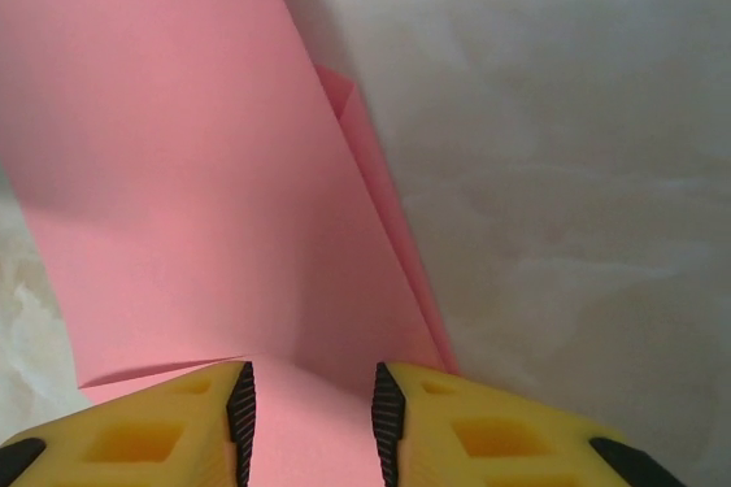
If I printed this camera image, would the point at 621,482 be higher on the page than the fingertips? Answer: no
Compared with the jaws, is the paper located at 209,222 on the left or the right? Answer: left
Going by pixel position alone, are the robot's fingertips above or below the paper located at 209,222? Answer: below
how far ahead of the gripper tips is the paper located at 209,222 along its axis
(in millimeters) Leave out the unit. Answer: 26
